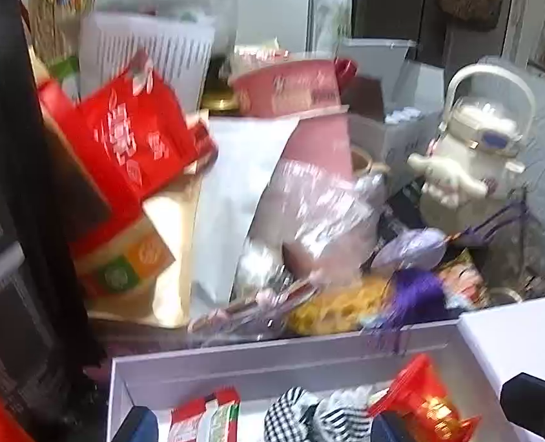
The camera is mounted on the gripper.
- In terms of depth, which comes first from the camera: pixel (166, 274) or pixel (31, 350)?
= pixel (31, 350)
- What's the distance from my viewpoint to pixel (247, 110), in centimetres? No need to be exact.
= 30
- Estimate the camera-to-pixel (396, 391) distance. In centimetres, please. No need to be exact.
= 21
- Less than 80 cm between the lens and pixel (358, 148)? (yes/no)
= Yes.
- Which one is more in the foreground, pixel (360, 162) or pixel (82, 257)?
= pixel (82, 257)
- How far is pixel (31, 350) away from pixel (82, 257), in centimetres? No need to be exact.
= 6
